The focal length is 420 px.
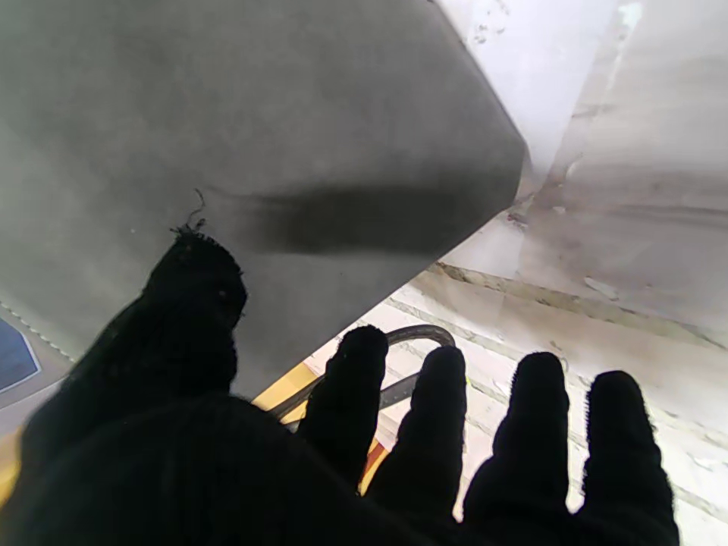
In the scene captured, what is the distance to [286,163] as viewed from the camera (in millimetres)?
128

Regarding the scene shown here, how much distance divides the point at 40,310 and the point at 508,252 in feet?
0.534

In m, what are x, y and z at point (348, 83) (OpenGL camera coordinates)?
(-0.005, 0.058, -0.128)

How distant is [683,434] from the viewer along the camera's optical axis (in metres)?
0.154

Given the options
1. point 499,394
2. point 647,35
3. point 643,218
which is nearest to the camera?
point 647,35

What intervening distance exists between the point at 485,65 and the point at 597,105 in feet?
0.128

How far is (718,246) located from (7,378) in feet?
2.369

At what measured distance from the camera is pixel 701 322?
12.7cm

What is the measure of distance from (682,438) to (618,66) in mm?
142

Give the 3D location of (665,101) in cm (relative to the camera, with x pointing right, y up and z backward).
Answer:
(7.9, 4.5, -10.4)

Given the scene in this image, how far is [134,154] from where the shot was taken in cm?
11.8

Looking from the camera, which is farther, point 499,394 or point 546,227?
point 499,394

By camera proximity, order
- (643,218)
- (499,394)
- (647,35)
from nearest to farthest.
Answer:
(647,35)
(643,218)
(499,394)

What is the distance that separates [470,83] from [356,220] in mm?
59

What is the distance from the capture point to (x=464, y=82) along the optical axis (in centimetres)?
13.6

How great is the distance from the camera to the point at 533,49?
12.3 centimetres

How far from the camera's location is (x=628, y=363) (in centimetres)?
15.7

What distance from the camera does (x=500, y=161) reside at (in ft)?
0.470

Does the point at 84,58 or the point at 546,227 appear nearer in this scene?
the point at 84,58

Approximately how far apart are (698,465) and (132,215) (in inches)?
8.76

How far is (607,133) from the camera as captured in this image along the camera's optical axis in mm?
119

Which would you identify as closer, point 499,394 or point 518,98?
point 518,98

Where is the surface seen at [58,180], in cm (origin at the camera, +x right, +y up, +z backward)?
(-8.2, 2.5, -11.5)
